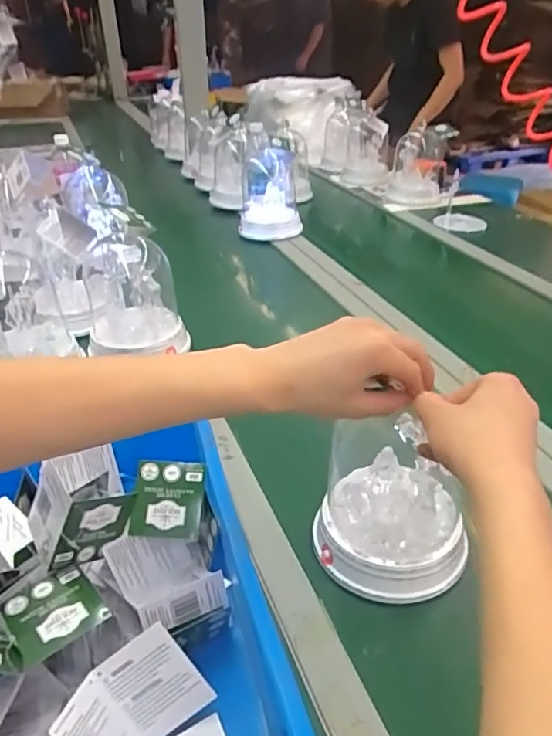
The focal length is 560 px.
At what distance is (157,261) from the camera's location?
853 mm

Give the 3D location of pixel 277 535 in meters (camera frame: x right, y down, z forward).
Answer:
(0.002, 0.179, 0.596)

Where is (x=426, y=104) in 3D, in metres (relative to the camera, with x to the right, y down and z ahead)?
(0.614, -1.071, 2.295)

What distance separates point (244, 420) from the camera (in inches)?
30.69

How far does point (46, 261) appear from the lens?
989 mm

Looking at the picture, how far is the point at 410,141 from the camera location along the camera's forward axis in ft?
5.051

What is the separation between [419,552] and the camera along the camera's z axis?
0.510 meters

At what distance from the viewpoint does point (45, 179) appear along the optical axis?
1119 millimetres

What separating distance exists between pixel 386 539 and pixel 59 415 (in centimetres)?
32.1

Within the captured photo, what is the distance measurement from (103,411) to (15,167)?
2.942 feet

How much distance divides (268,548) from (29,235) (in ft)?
2.868

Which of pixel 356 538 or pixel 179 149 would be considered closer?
pixel 356 538

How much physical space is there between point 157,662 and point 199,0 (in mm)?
2538

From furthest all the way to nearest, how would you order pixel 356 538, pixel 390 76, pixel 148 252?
pixel 390 76, pixel 148 252, pixel 356 538

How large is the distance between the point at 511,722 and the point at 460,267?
1.708 metres

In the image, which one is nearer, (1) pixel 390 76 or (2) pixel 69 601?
(2) pixel 69 601

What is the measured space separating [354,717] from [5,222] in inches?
43.31

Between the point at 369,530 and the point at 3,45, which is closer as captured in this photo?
the point at 369,530

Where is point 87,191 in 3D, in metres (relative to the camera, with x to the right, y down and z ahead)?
(-0.409, -0.382, 1.248)

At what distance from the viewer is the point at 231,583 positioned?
49.8 cm

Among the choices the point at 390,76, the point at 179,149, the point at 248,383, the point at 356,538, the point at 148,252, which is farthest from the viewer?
the point at 390,76

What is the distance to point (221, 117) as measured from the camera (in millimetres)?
1662

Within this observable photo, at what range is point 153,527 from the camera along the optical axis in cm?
51.1
